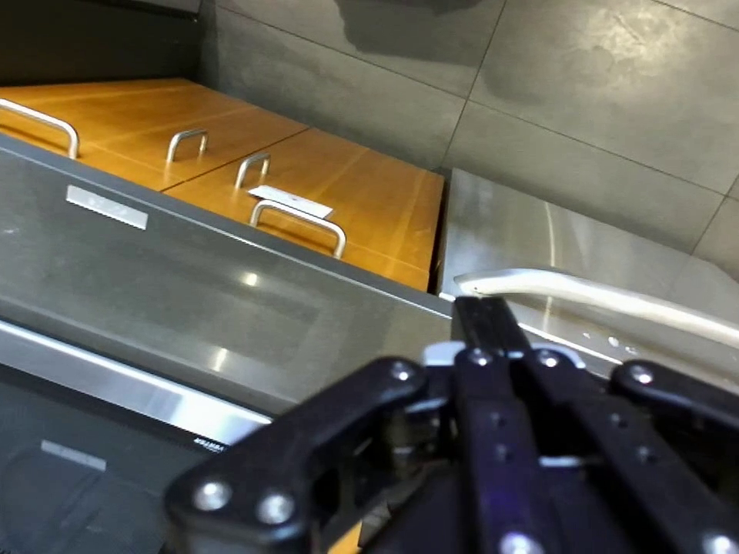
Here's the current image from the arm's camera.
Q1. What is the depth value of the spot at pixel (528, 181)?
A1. about 1282 millimeters

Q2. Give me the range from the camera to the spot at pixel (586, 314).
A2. about 566 millimeters

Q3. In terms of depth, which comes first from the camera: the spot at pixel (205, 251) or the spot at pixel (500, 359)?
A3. the spot at pixel (500, 359)

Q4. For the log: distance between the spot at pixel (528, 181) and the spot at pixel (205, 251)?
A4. about 946 millimeters

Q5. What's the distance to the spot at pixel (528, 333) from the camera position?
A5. about 507 millimeters

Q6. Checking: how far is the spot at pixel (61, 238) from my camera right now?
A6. about 527 millimeters

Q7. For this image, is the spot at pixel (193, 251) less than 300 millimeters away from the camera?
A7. no

